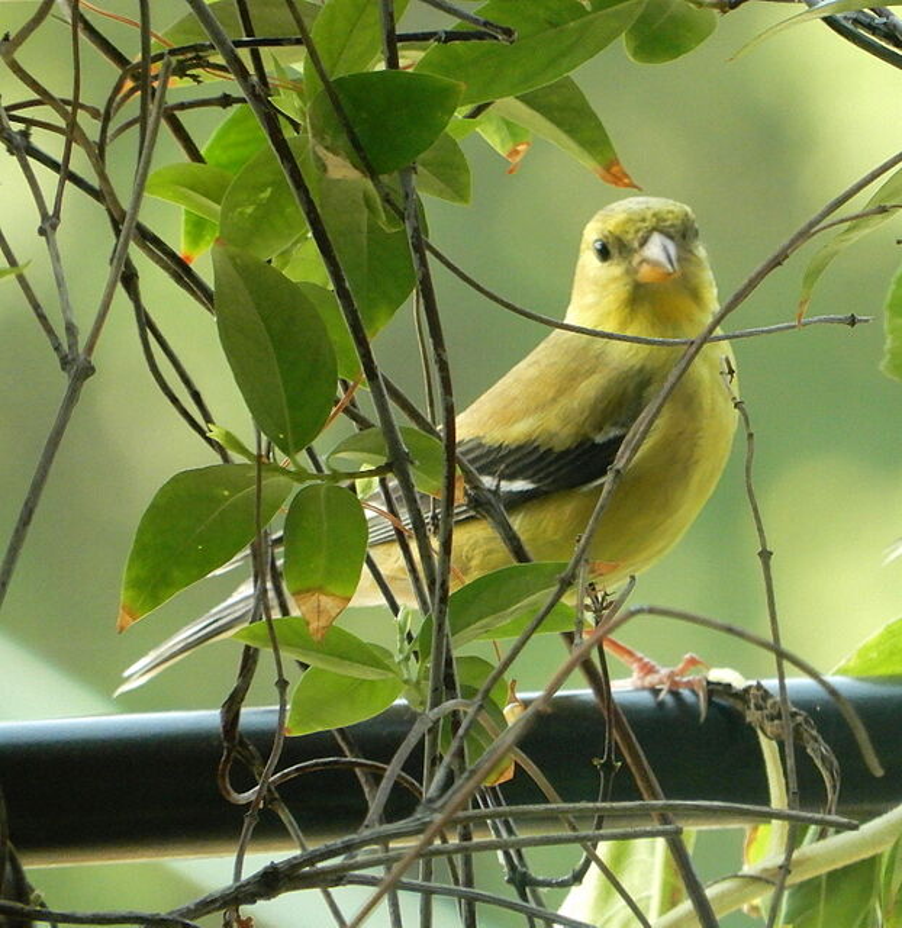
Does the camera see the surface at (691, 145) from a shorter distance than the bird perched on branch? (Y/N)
N
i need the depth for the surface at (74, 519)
approximately 37.2 cm
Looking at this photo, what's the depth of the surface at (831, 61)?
approximately 39.9 cm
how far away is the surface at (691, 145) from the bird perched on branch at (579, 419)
approximately 11.1 cm
